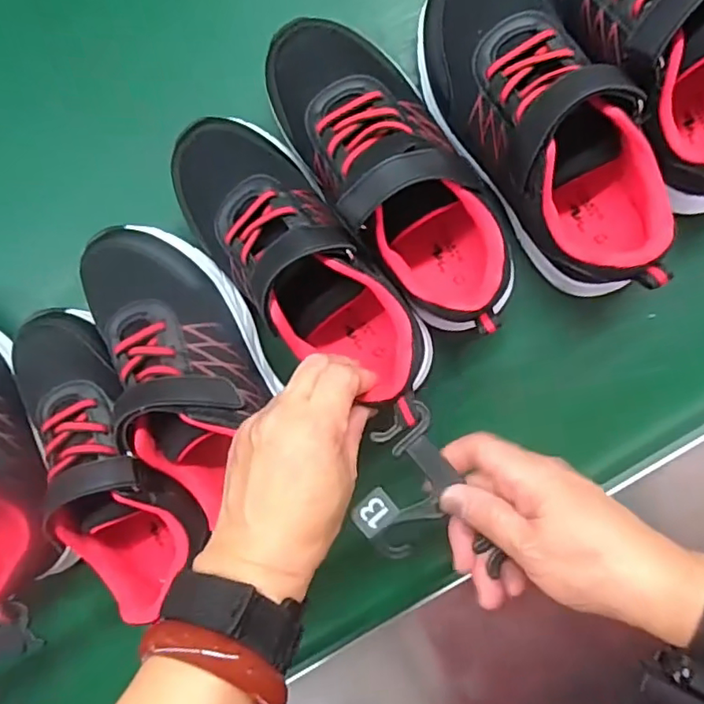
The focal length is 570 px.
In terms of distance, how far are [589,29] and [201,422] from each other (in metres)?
0.31

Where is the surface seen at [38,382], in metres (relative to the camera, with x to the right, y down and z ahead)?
(-0.205, 0.020, 0.377)

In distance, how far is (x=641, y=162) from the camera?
0.31m

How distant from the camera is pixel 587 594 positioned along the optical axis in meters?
0.27

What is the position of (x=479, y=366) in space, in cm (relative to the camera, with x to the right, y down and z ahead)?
(8.6, 1.0, 38.5)

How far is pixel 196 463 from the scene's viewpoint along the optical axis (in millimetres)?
361

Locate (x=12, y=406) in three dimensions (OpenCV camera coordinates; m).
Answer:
(-0.234, 0.038, 0.398)

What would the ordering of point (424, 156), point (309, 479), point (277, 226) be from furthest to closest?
point (277, 226) > point (424, 156) > point (309, 479)

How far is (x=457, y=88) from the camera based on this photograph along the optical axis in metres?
0.34

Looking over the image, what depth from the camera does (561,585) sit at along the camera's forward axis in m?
0.27

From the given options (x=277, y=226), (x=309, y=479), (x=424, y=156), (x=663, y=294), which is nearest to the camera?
(x=309, y=479)

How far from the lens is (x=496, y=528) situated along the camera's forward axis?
290 mm

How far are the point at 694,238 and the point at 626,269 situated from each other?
0.330ft

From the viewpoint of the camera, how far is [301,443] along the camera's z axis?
272 millimetres

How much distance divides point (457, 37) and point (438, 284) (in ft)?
0.47

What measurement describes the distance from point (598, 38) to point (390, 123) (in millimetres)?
126

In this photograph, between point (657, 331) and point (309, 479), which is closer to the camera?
point (309, 479)

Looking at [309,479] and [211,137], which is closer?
[309,479]

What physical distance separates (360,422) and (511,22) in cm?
23.9

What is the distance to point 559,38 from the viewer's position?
31.0cm

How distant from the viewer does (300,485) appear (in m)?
0.27

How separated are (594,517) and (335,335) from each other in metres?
0.18
